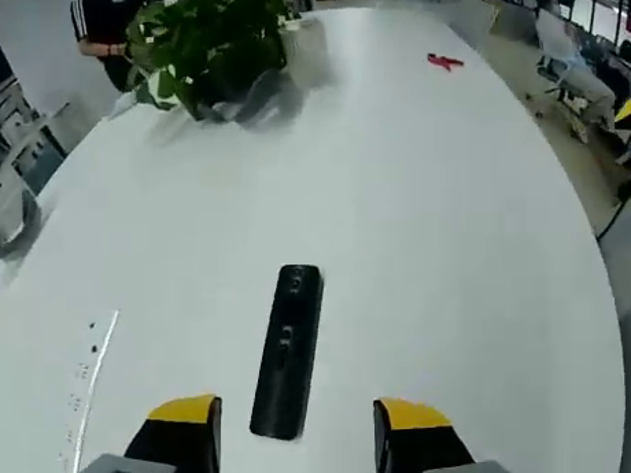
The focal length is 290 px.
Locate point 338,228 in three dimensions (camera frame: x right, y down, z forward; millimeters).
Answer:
(23, -8, 300)

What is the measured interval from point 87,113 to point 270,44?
7.762 feet

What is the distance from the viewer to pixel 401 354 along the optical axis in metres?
0.214

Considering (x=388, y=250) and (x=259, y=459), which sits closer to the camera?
(x=259, y=459)

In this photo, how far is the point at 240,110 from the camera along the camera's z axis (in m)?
0.411

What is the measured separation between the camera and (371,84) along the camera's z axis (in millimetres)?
492

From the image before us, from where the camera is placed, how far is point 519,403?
166 millimetres

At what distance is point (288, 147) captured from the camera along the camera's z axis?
0.399 m

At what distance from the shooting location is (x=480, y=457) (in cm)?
14.9

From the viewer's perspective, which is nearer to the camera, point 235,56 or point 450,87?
point 235,56

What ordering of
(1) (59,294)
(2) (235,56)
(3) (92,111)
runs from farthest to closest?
(3) (92,111), (2) (235,56), (1) (59,294)

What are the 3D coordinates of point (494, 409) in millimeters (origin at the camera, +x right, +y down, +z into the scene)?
(148, 135, 170)

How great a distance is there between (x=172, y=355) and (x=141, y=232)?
0.632 ft

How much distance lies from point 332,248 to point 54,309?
42.0 cm

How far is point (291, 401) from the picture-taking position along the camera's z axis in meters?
0.195

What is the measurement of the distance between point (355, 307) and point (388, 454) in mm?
180

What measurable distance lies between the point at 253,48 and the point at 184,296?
410 millimetres

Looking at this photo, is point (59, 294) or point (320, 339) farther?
point (59, 294)

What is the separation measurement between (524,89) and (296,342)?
1.980 meters

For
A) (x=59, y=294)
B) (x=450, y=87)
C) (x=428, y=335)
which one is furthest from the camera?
(x=450, y=87)

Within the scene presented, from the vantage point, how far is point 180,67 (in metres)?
0.398

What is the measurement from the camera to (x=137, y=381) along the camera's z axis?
0.734 ft

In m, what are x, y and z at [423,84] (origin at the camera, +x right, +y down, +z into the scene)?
(0.209, -0.295, 0.477)
